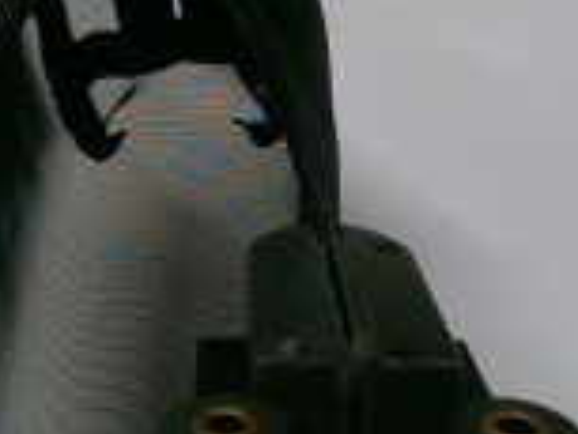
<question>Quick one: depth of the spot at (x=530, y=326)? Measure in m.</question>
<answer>0.218m</answer>
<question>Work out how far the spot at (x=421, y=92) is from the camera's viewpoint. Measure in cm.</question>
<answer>26.8cm</answer>
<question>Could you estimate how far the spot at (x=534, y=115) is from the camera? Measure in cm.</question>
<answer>26.2cm</answer>
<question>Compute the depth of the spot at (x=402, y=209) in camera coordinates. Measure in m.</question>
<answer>0.240m</answer>
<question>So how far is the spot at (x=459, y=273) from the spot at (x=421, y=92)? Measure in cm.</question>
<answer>6.9cm</answer>
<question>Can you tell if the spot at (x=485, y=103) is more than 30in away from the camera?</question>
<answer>no</answer>
